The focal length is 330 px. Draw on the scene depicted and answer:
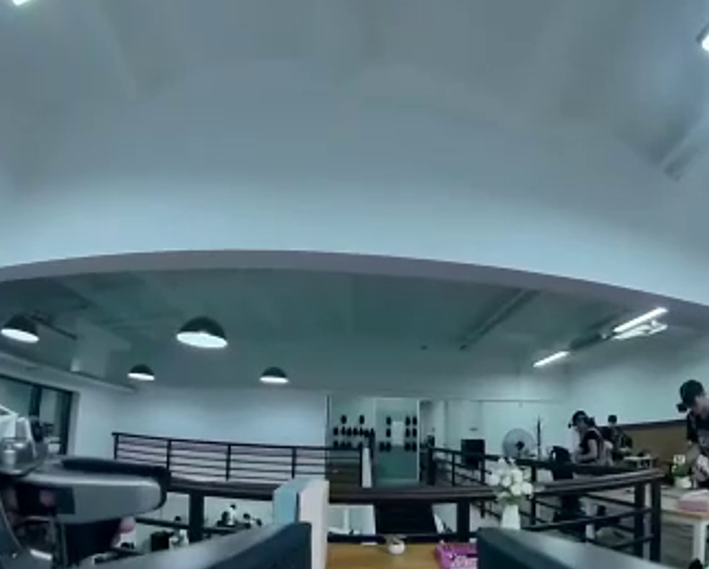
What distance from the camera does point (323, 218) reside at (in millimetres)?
1791

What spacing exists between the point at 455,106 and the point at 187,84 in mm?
1874

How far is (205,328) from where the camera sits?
10.174 ft

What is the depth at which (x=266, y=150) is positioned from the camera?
2006 millimetres

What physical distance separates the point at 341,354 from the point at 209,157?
4638 mm

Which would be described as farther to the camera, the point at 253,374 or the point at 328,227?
the point at 253,374

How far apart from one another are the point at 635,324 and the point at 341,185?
175.25 inches

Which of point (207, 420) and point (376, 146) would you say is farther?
point (207, 420)

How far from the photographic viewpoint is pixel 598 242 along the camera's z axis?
1.813 metres

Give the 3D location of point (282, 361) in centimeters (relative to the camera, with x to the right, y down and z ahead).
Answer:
(-136.9, 139.1, 604.9)

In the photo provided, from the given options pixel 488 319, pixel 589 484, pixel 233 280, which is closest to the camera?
pixel 589 484

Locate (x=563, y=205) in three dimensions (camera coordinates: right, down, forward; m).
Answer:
(1.315, -0.566, 1.928)

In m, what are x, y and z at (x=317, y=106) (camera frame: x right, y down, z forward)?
(-0.259, -1.172, 2.162)

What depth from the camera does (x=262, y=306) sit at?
540.0 centimetres

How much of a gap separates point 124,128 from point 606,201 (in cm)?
337.2

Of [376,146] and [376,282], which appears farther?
[376,282]

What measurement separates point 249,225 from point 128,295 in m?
4.379

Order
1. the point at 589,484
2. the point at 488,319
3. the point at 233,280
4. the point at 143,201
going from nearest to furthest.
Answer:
the point at 589,484
the point at 143,201
the point at 233,280
the point at 488,319

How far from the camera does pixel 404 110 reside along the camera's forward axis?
2187 mm

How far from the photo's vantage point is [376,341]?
619.8 centimetres

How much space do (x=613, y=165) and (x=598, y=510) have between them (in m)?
2.836

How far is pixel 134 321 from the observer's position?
555.6cm

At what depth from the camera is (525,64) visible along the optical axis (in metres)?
1.983
